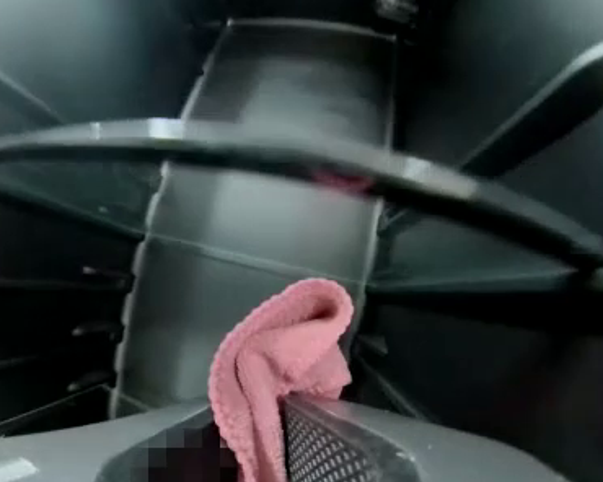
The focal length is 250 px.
Looking at the spot at (x=103, y=321) and the cloth at pixel (x=268, y=417), what sits nearer the lens is the cloth at pixel (x=268, y=417).
The actual distance between the spot at (x=343, y=373) and the cloth at pixel (x=268, y=417) is close to 42 millimeters.
The distance from the camera to the spot at (x=372, y=321) comes out to 254 millimeters.
In this image, the depth of the spot at (x=92, y=194) is roughly 203 millimeters.
The spot at (x=352, y=336) sits deeper in the scene than the spot at (x=343, y=373), by 164 millimeters.
Measured from the camera, the spot at (x=349, y=215) is 302 millimeters away.
The spot at (x=352, y=336) lies at a distance from the spot at (x=103, y=321) of about 304 millimeters.
The vector from the spot at (x=372, y=321) to the spot at (x=349, y=215) has a length of 127 millimeters.
